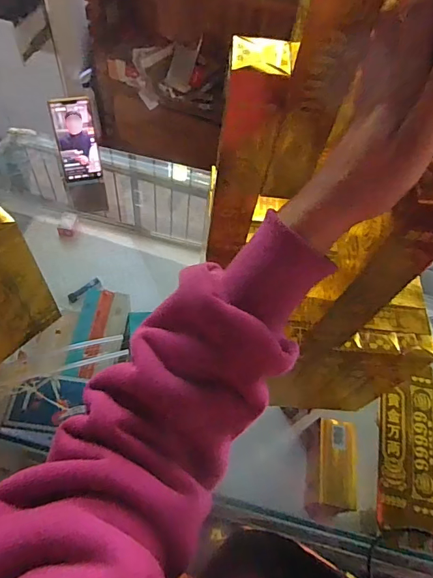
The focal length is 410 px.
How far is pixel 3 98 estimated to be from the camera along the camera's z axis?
1432 millimetres

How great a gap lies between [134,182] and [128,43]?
1069 millimetres

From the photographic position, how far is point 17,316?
557mm

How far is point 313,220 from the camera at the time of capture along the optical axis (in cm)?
25.4

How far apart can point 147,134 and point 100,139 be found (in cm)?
21.0

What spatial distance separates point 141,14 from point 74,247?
41.48 inches

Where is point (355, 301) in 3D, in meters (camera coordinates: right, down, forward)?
(0.116, 0.010, 0.353)

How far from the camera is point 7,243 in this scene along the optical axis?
1.544 feet

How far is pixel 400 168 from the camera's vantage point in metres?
0.228

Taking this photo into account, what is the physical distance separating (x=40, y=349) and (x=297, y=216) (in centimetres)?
68.7

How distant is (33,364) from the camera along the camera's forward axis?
779 mm

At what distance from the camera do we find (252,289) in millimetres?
275

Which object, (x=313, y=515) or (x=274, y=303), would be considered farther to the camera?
(x=313, y=515)

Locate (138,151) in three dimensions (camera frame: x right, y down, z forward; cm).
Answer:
(-35.3, -62.1, 183.7)

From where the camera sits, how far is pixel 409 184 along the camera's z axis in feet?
0.758

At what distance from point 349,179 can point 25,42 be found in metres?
1.433

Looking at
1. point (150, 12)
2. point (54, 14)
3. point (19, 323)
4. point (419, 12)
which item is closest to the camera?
point (419, 12)

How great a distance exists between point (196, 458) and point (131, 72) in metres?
1.578

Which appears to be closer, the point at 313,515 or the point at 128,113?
the point at 313,515

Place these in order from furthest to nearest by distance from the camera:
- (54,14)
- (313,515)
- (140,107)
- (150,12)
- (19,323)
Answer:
(140,107), (150,12), (54,14), (313,515), (19,323)

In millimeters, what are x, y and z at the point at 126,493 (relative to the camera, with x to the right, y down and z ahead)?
(-53, 120, 246)

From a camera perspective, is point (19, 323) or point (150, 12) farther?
point (150, 12)

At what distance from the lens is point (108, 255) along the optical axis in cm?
98.0
